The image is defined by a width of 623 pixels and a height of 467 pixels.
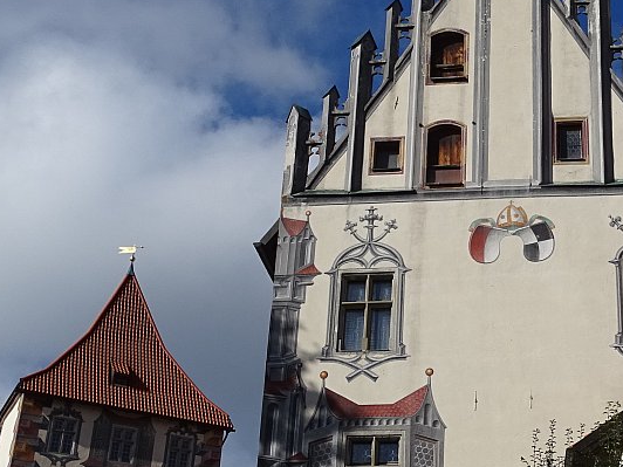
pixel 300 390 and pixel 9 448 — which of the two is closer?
pixel 300 390

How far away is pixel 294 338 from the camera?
757 inches

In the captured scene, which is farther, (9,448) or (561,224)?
(9,448)

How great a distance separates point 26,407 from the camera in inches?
906

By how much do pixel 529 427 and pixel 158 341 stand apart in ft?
33.2

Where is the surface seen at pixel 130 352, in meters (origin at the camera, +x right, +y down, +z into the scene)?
(-3.38, 2.24, 25.31)

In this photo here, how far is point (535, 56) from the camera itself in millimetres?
20370

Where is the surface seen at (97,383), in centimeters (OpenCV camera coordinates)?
(-379, 267, 2409)

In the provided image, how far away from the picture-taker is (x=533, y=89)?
20097 mm

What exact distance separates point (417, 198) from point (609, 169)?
2.93 meters

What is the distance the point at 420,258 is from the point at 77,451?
7627mm

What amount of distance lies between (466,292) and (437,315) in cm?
54

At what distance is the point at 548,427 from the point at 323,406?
125 inches

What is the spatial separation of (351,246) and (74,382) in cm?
678

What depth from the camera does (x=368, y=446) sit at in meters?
18.3

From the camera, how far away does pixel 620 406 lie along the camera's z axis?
1740 centimetres

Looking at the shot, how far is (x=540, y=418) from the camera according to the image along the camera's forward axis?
58.3ft

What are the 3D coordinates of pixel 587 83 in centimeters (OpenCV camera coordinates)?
(430, -234, 2018)

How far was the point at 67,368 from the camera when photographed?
79.4 feet

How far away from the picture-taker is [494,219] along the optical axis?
63.4 feet

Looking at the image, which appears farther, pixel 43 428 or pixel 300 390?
pixel 43 428
